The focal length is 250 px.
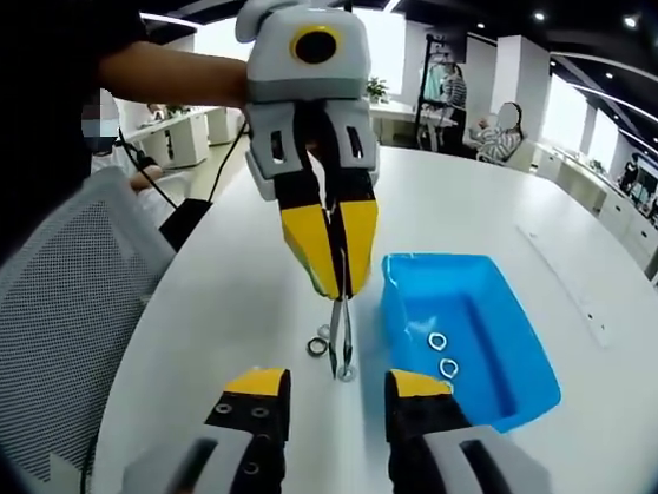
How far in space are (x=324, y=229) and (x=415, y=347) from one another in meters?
0.147

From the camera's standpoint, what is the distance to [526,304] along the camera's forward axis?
23.4cm

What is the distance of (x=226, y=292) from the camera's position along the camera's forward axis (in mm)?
250

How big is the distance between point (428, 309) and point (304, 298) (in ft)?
0.416

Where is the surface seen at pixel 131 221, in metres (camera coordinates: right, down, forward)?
(-0.251, -0.037, 0.243)

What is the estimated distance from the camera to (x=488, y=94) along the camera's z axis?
2.942m

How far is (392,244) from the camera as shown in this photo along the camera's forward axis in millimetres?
324

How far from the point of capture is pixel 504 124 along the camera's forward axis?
1.527m

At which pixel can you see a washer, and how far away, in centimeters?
(347, 374), 18.2 centimeters

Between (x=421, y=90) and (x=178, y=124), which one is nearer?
(x=421, y=90)

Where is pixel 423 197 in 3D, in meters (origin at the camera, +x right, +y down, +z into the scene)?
(0.181, -0.097, 0.447)

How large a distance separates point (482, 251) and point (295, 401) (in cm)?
31.8

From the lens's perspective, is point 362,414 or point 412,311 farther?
point 412,311

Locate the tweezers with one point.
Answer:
(341, 318)

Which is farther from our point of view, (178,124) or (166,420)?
(178,124)

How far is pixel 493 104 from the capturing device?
299.7cm

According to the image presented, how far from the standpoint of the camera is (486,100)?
3004mm

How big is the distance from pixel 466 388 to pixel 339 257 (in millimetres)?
161

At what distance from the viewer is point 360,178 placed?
0.134m
